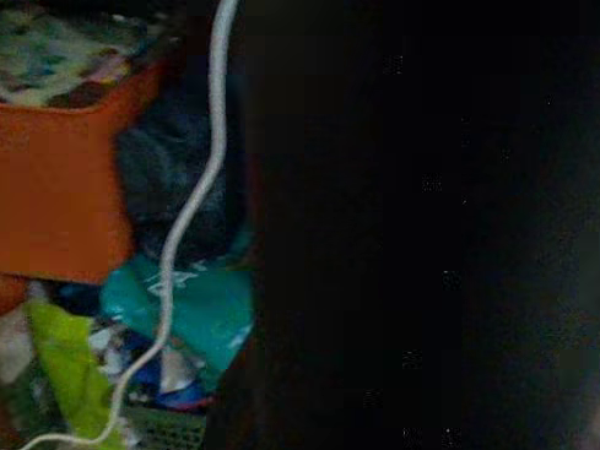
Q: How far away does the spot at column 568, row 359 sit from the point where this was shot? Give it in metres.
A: Approx. 0.059m.
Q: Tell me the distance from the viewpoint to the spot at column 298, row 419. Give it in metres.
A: Approx. 0.066m.
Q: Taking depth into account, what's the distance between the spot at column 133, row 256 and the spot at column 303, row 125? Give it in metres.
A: Approx. 0.509m.
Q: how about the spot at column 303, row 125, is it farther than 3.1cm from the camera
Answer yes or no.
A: Yes.
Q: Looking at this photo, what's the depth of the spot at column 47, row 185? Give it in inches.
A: Approx. 18.1in.
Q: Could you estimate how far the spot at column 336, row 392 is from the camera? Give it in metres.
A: Approx. 0.062m.
